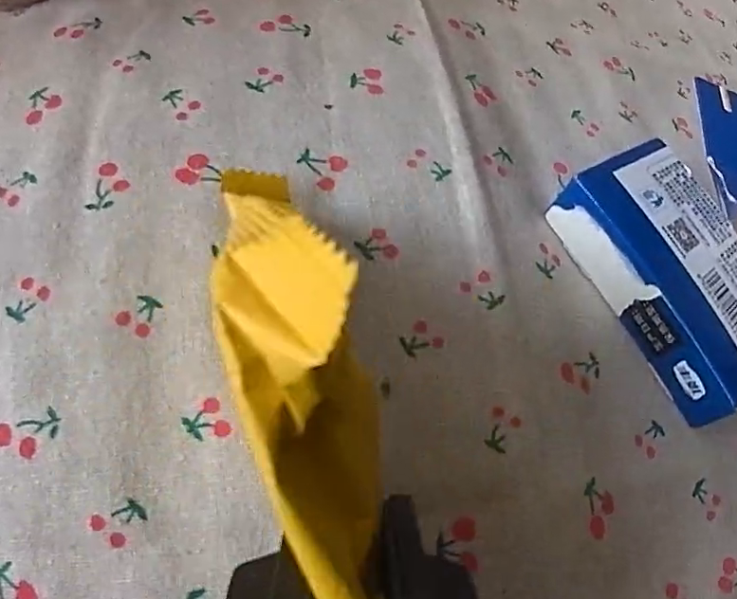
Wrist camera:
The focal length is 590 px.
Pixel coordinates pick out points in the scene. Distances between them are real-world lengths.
- Report the point-to-point distance between pixel <169, 396> and pixel <444, 430>.
- Close to 0.071 meters.
- Report the point-to-point distance between pixel <193, 17> and the desk at <90, 304>.
- Close to 0.122 meters.
- Report the point-to-point distance between pixel <380, 190> and pixel <718, 570>.
- Close to 0.165 meters.
- Report the point-to-point distance between pixel <511, 387> and pixel <111, 481>.
- Close to 0.108 meters.
- For my depth test, please say which of pixel <718, 570> and pixel <111, 481> is the farther object.
- Pixel <718, 570>, it's more distant.
